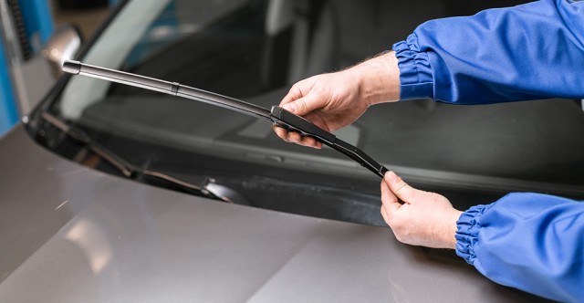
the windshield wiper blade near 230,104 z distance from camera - 1.34m
